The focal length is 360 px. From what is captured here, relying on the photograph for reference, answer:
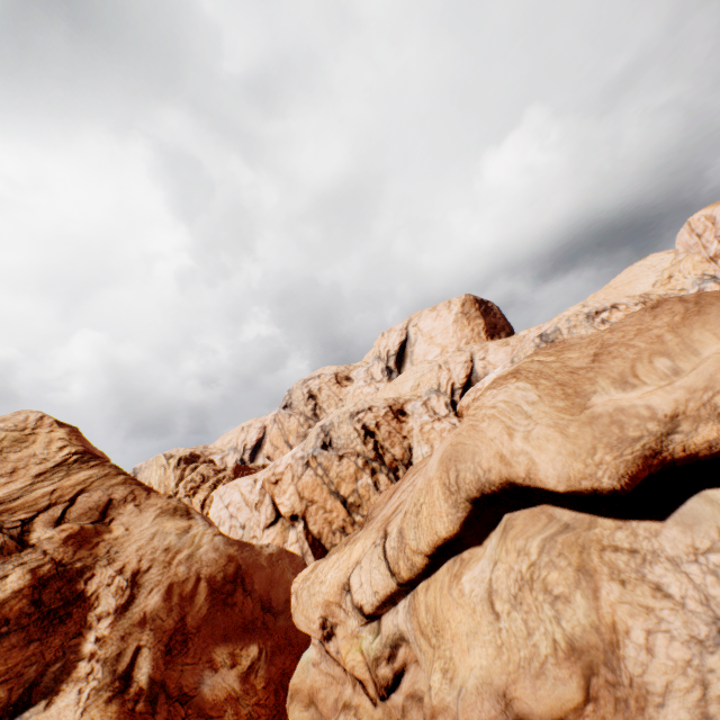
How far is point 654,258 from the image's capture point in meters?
49.6

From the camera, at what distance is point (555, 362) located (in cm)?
931

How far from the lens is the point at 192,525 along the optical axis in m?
22.3

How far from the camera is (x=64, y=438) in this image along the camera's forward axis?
86.2 ft

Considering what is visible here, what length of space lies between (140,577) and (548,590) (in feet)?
66.3

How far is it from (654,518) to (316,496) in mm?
39522

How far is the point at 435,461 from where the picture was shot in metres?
10.7

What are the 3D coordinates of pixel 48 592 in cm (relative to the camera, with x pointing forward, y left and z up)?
(1719, 1485, -1109)

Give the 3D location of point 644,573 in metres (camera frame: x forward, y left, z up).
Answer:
(6.94, -5.48, -4.11)

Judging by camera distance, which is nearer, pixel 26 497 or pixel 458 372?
pixel 26 497

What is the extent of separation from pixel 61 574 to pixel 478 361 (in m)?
45.0

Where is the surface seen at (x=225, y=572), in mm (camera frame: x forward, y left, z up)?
(20281, 7574, -11947)

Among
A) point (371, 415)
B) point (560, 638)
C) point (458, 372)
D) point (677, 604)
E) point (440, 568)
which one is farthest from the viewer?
point (458, 372)

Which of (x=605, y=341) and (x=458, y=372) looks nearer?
(x=605, y=341)

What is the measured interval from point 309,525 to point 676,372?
42.2 metres

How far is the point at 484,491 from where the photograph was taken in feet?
29.8

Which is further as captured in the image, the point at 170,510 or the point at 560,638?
the point at 170,510

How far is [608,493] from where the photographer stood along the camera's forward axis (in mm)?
7094

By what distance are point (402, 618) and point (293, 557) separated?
1530 centimetres

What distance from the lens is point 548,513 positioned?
8648 mm

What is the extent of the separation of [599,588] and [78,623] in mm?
22078

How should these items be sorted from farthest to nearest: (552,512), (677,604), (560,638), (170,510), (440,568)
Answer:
(170,510)
(440,568)
(552,512)
(560,638)
(677,604)

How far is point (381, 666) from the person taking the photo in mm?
11148
